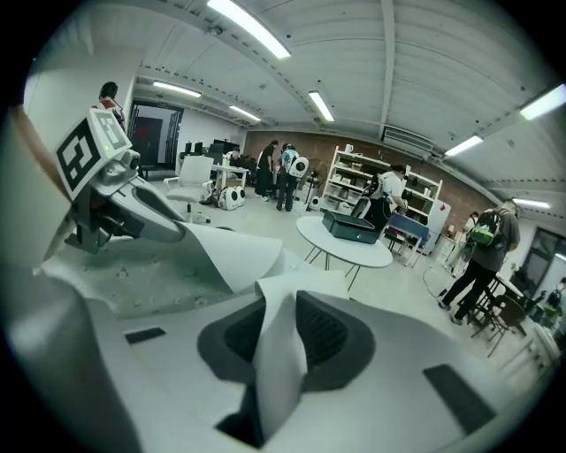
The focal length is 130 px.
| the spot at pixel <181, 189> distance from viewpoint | 1.5 meters |
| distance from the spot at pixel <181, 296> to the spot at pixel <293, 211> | 3.3 meters |
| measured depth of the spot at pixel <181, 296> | 0.2 meters |
